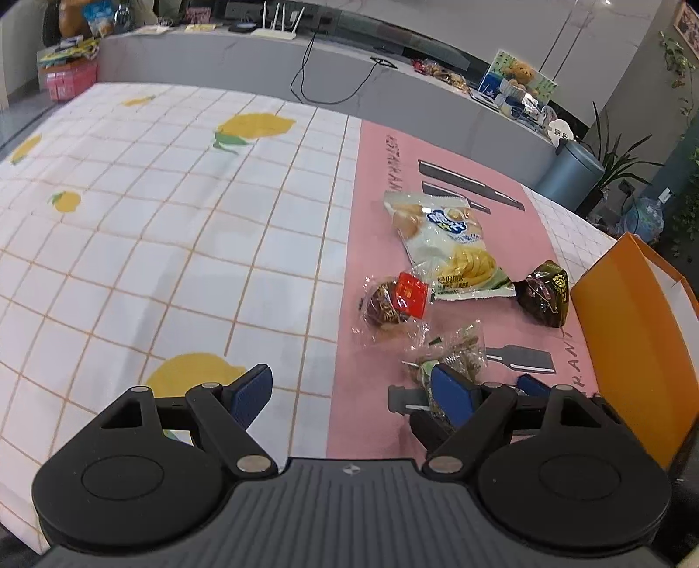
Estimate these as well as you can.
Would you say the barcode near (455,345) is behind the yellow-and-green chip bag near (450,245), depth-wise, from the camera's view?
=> no
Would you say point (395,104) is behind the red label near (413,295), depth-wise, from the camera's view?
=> yes
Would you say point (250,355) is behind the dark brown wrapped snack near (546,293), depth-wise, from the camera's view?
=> no
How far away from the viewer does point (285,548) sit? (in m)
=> I'd say 0.041 m.
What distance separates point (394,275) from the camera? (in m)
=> Depth: 0.270 m.
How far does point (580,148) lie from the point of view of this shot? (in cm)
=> Close to 113.9 cm.
